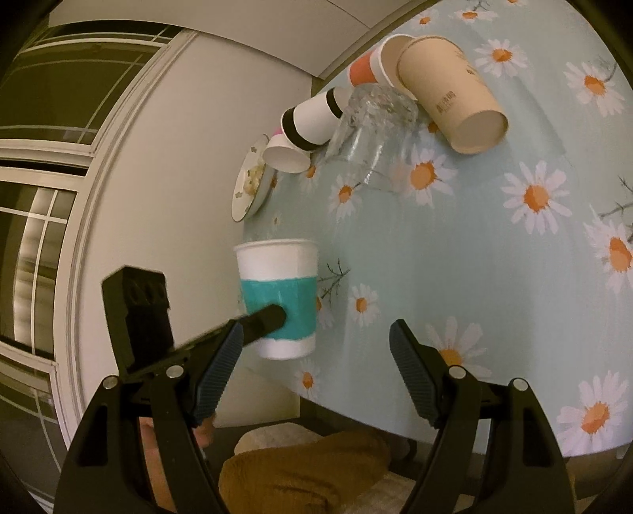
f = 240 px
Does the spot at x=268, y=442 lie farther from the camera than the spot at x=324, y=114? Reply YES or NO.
YES.
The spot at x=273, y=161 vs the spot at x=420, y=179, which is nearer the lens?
spot at x=420, y=179
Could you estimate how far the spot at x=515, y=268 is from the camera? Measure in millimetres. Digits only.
118
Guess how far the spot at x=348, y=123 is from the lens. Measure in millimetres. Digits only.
180
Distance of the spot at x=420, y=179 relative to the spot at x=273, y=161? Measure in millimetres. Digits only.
245
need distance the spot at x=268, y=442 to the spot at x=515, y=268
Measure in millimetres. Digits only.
725
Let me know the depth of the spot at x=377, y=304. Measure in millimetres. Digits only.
216
